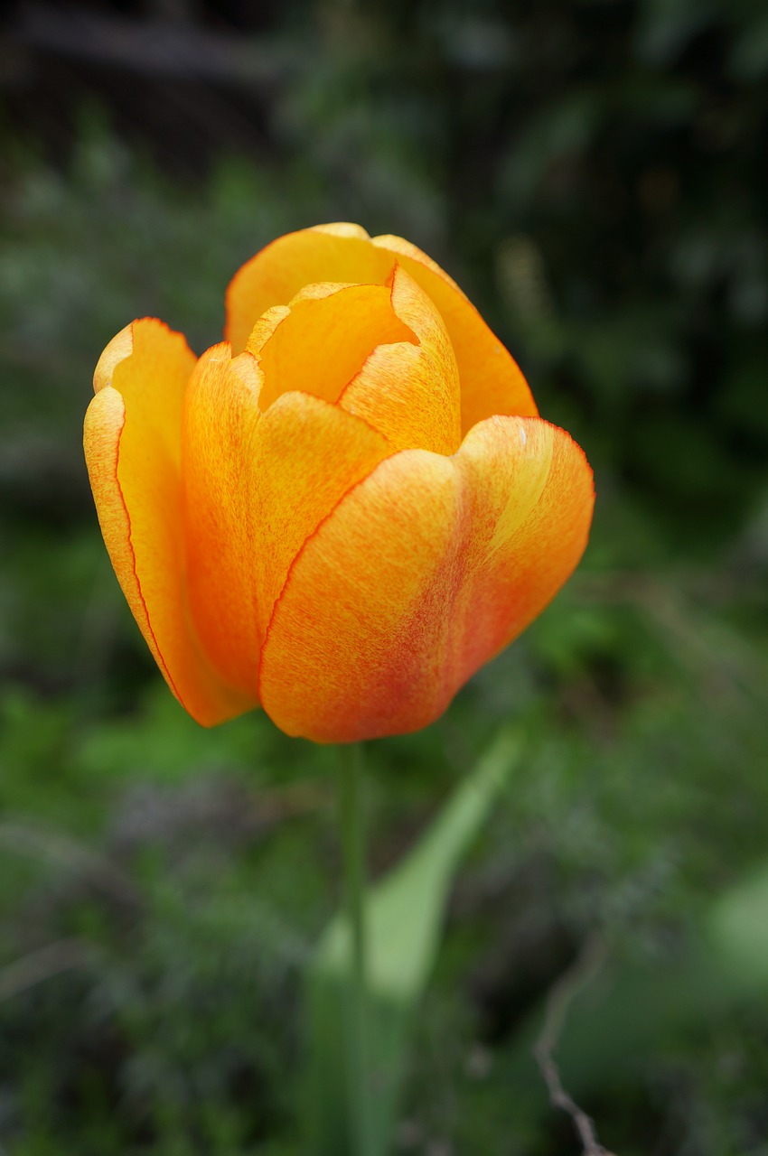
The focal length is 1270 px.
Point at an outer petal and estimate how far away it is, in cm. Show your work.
Pixel: (149, 503)
Edge pixels: (125, 330), (201, 722)
Size in the image = √((201 − 125)² + (722 − 330)²) = 399 px
True size ≈ 5.0 cm
Depth = focal length × true size ÷ size in the image = 1270 × 5.0 ÷ 399 = 15.9 cm
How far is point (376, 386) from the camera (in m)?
0.149
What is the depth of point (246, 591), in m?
0.155
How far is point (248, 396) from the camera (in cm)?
14.7
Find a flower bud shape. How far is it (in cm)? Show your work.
Pixel: (331, 491)
Edge pixels: (265, 248), (400, 731)
Size in the image = √((400 − 265)² + (731 − 248)²) = 502 px
True size ≈ 6.0 cm
Depth = focal length × true size ÷ size in the image = 1270 × 6.0 ÷ 502 = 15.2 cm
